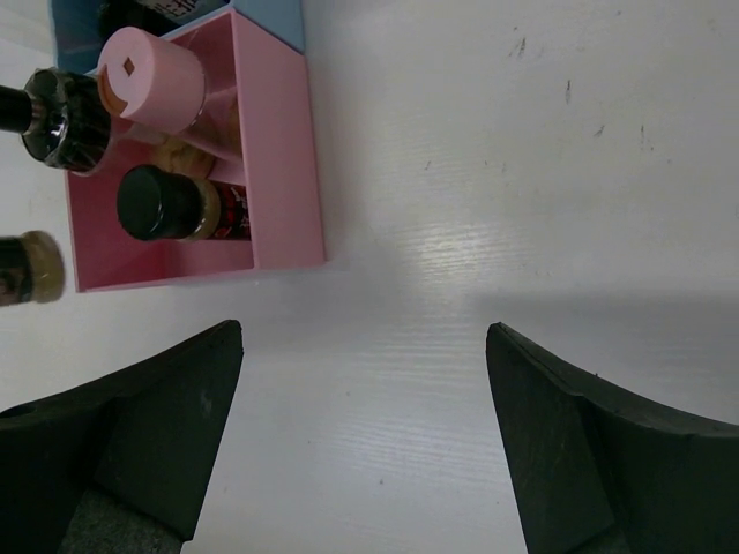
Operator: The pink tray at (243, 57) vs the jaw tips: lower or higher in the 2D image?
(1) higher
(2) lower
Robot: 1
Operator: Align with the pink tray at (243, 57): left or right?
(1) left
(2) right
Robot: 1
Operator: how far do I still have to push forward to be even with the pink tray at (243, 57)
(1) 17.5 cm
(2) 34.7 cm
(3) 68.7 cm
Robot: 1
